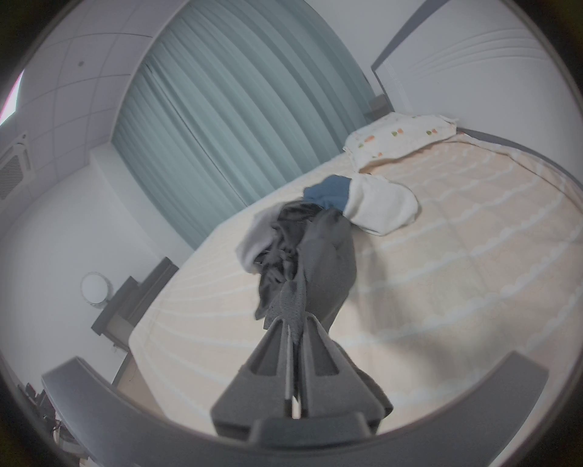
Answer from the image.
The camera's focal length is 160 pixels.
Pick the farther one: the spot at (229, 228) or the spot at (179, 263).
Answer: the spot at (179, 263)
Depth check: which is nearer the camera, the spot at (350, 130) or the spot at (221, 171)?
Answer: the spot at (350, 130)
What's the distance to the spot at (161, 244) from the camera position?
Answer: 2.18m
